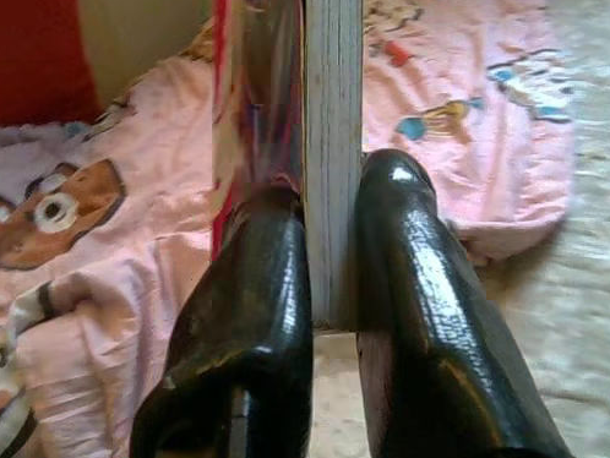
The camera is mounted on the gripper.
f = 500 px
The distance from the camera to the spot at (468, 180) is 59 cm.
From the viewpoint of this photo, the spot at (79, 309) is 41 cm away.
Comparing the spot at (519, 192) with the spot at (363, 234), the object at greater depth is the spot at (519, 192).
The spot at (154, 123) lies at roughly 77 cm from the camera.
Comparing the spot at (571, 219) and the spot at (176, 337), the smaller distance from the camera belongs to the spot at (176, 337).
The spot at (79, 309) and the spot at (571, 219) sit about 52 cm from each other.
